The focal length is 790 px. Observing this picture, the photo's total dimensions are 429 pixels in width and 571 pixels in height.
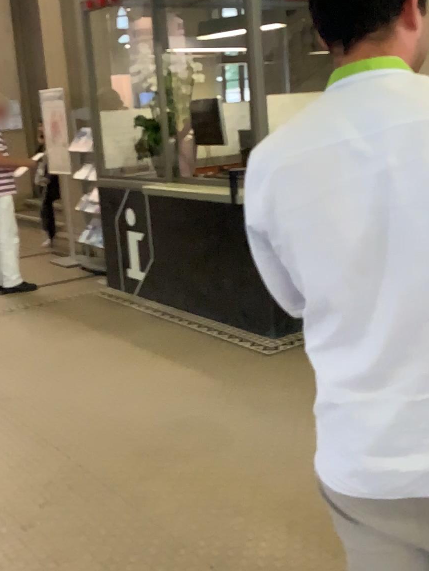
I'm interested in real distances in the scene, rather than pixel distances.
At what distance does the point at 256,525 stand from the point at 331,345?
5.84ft

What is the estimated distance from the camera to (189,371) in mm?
4717

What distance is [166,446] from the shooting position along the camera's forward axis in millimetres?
3709

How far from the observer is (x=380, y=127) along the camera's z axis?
1.23 metres

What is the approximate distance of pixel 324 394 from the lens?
143 centimetres

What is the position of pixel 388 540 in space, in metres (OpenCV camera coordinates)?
(0.31, 0.46, 1.44)

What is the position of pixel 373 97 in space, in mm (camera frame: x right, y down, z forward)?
(255, -302, 1253)

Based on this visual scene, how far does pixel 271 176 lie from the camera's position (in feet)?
4.39

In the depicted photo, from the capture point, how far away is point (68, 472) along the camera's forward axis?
11.5 ft

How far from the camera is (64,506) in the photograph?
10.6 feet

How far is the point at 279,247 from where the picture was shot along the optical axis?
137 cm

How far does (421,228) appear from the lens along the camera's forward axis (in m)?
1.20

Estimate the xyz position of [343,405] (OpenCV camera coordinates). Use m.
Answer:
(0.22, 0.21, 1.37)
